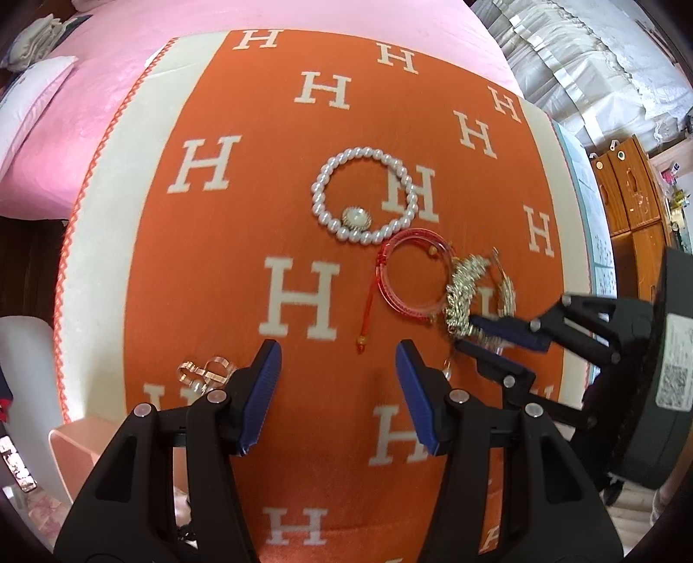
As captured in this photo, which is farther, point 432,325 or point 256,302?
point 432,325

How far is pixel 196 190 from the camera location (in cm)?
17.3

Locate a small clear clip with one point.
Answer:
(203, 373)

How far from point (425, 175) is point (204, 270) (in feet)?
0.628

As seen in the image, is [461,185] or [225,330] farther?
[461,185]

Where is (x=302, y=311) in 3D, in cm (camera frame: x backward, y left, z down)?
(-17.4, 2.5, 2.5)

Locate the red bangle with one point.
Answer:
[419, 270]

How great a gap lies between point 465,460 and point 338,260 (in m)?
0.150

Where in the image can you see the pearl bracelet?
[364,197]

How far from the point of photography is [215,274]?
0.549 ft

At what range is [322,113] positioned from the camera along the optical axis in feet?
0.669

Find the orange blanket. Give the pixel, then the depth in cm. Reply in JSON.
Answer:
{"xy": [242, 269], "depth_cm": 17.1}

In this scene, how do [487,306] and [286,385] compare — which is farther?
[487,306]

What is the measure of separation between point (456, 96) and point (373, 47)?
118mm

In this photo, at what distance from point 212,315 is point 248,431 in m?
0.112

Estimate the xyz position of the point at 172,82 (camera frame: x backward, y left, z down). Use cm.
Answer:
(-18.4, 17.8, -20.3)

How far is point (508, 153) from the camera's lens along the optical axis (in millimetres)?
245

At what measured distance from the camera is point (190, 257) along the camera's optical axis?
6.51 inches

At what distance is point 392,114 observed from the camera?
0.218m

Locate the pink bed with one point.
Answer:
[131, 86]

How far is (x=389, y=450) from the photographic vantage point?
168mm

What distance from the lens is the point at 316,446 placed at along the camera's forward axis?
160mm
